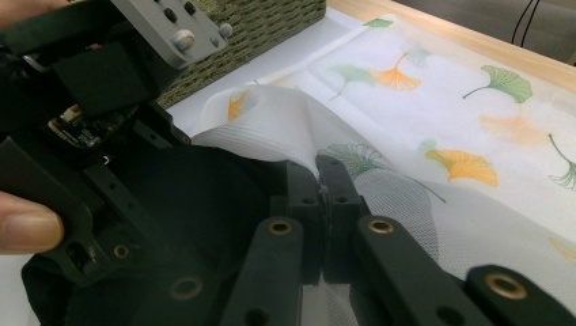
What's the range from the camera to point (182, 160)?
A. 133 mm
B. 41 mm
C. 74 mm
A
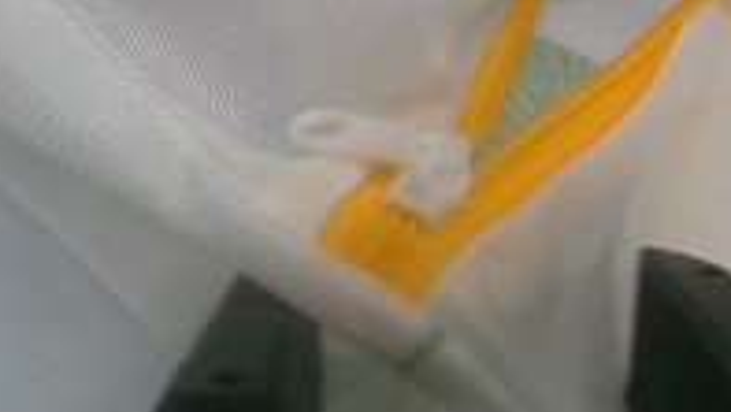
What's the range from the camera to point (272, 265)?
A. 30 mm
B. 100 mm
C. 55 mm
B
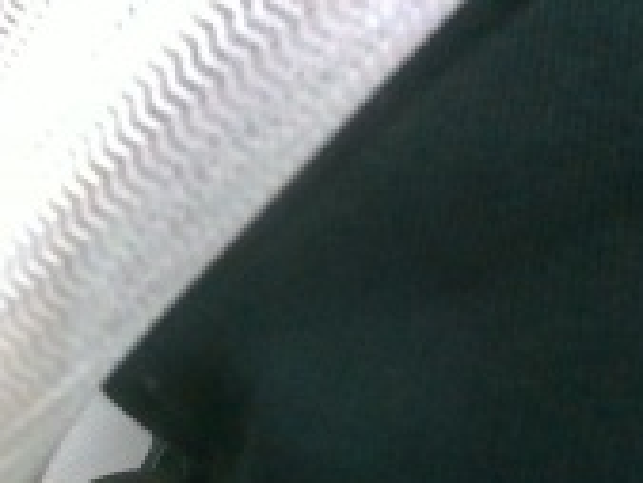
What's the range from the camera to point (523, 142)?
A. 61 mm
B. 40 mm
A
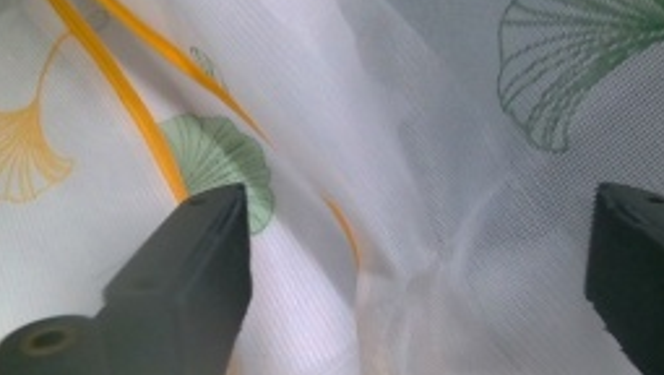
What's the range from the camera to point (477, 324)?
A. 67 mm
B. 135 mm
B
